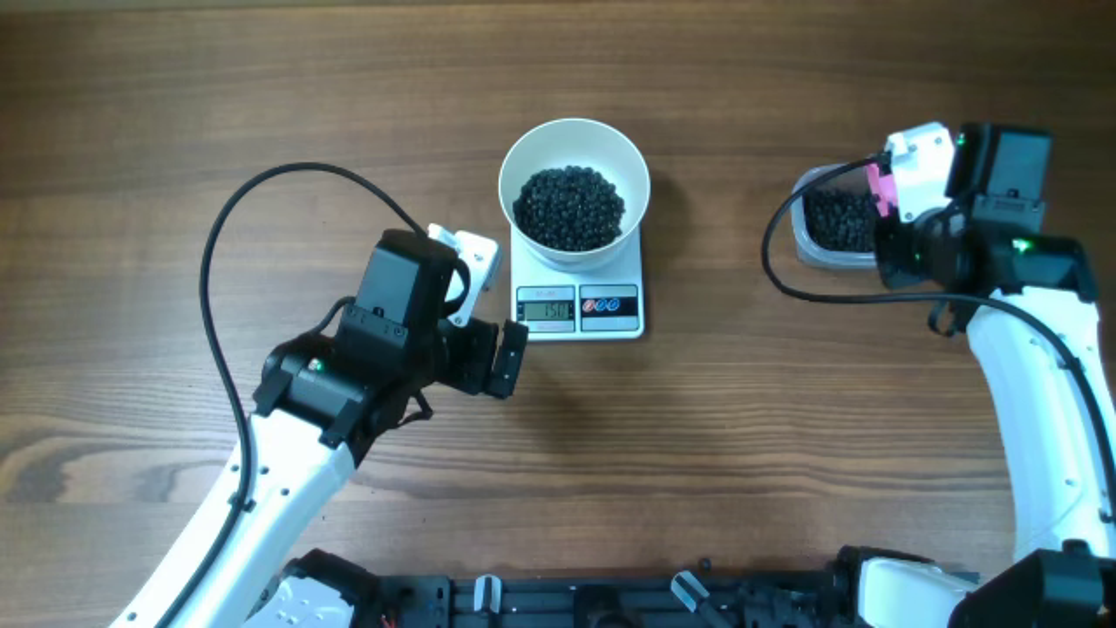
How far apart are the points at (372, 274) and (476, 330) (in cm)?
14.0
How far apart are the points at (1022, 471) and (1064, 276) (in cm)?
13.7
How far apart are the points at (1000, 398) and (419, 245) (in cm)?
39.8
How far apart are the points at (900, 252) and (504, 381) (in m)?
0.368
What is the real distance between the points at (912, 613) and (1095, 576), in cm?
20.6
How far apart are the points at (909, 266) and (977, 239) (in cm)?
16.9
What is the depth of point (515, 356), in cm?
67.9
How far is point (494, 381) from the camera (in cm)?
68.9
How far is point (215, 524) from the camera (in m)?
0.452
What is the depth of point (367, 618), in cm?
69.3
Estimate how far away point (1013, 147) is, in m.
0.559
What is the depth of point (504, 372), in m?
0.685
